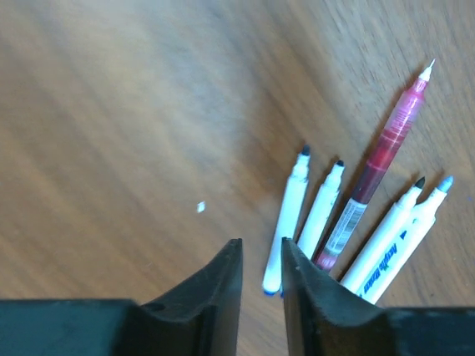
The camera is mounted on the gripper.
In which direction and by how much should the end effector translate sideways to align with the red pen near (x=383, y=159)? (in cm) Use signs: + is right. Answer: +5.3
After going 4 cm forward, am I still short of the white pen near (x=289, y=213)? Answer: no
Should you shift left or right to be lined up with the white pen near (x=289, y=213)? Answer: right
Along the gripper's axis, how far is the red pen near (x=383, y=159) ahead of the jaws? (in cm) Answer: 2.5
